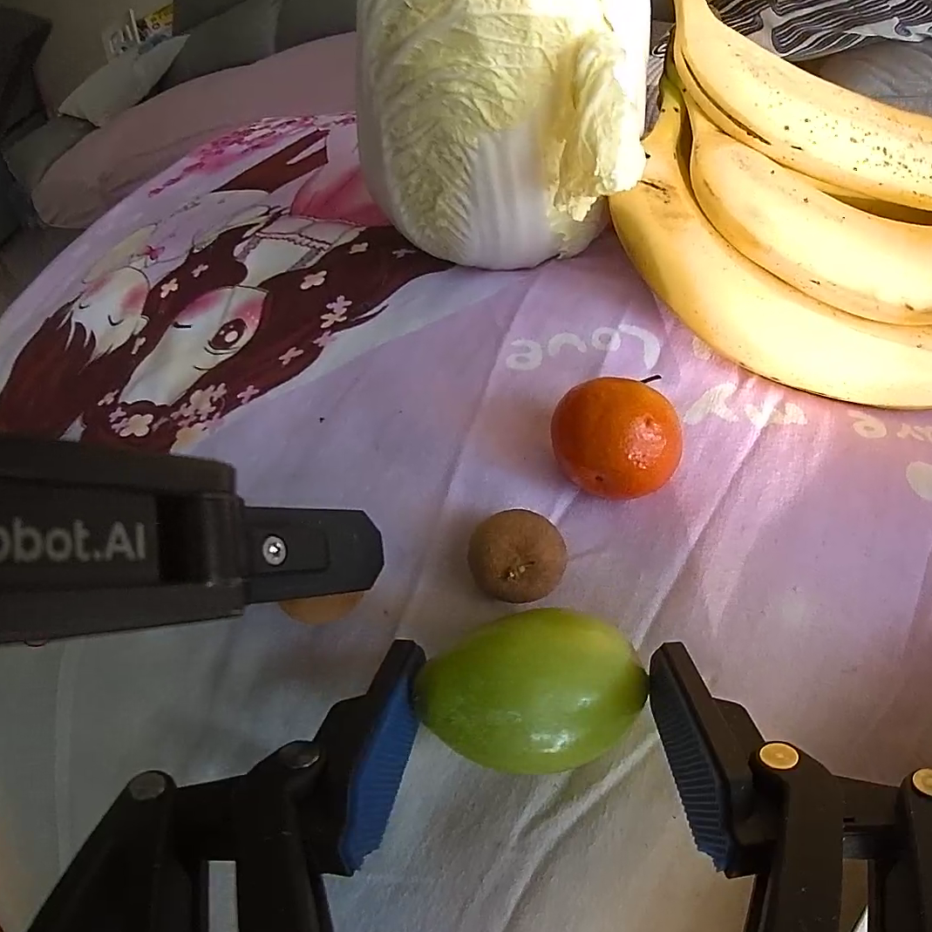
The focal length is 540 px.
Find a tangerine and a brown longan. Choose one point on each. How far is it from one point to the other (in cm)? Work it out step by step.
Tangerine: at (616, 433), depth ≈ 14.0 cm
Brown longan: at (514, 547), depth ≈ 13.6 cm
Gap in the image plane ≈ 4.0 cm
Depth gap = 14.0 - 13.6 = 0.4 cm
Distance = sqrt(gap in the image plane^2 + depth gap^2) = sqrt(4.0^2 + 0.4^2) = 4.0 cm
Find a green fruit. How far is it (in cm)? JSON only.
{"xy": [539, 689], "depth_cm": 9.6}
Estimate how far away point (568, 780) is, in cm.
12.3
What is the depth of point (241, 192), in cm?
29.1
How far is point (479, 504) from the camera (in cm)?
16.1
